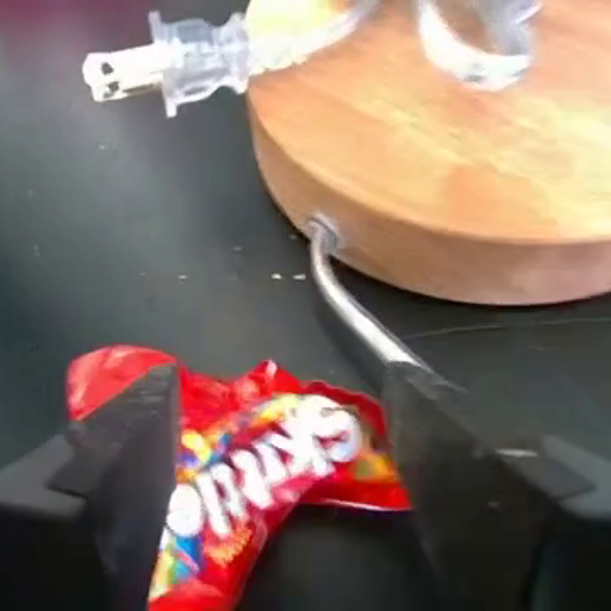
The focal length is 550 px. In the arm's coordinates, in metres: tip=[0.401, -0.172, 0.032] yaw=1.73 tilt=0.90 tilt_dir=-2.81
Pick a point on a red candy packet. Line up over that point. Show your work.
Red candy packet: pixel (282, 440)
Going straight down, the gripper lands at: (287, 412)
Offset right in the picture ≈ -0.001 m
Offset up in the picture ≈ -0.006 m
Picture right, in the arm's axes = (cos(yaw), sin(yaw)) = (cos(1.73), sin(1.73)) = (-0.159, 0.987)
Picture up, in the arm's axes = (-sin(yaw), cos(yaw)) = (-0.987, -0.159)
Move = offset right × picture right + offset up × picture up = -0.001 × (-0.159, 0.987) + (-0.006) × (-0.987, -0.159) = (0.006, 0.000) m
Goal = tip + move = (0.401, -0.172) + (0.006, 0.000) = (0.407, -0.172) m
Distance to move = √(0.006² + 0.000²) = 0.006 m
Lined up before moving (within 0.02 m)? 0.006 < 0.02, so yes
